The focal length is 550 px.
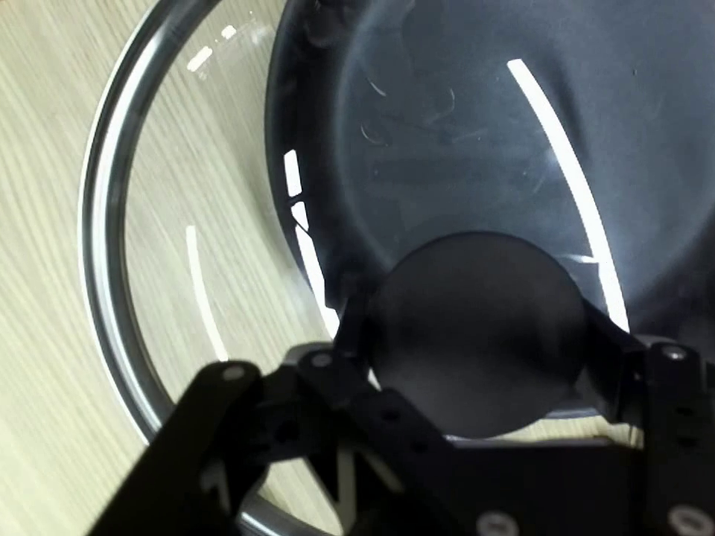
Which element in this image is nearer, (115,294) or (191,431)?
(191,431)

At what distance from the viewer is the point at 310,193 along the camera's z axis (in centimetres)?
24.5

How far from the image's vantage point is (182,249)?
317 millimetres

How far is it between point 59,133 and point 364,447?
285mm

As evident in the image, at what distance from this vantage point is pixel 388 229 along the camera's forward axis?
0.25 m

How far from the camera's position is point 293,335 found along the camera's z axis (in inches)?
13.10

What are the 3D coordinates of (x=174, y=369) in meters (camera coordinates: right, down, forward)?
(-0.113, 0.063, 0.339)

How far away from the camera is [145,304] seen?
328 mm

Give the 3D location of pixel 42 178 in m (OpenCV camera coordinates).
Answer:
(-0.176, -0.050, 0.306)

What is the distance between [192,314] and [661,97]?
0.27 m

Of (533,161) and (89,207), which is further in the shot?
(533,161)

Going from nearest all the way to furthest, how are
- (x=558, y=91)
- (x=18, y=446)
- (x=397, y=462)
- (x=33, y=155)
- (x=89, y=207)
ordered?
(x=397, y=462) < (x=89, y=207) < (x=558, y=91) < (x=33, y=155) < (x=18, y=446)

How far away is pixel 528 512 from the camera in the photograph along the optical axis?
7.6 centimetres

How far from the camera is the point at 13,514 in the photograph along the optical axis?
0.37 m

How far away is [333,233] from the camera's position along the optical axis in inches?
9.82

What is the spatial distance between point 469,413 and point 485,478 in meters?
0.07

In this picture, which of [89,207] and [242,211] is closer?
[89,207]

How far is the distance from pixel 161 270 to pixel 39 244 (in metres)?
0.07

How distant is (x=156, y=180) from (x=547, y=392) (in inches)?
9.60

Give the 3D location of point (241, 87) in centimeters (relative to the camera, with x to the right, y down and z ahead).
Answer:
(-6.2, -9.6, 29.1)

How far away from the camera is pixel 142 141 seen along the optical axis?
29.9 cm

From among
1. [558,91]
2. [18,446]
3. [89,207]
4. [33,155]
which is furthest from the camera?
[18,446]

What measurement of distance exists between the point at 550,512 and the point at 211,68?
0.27 m
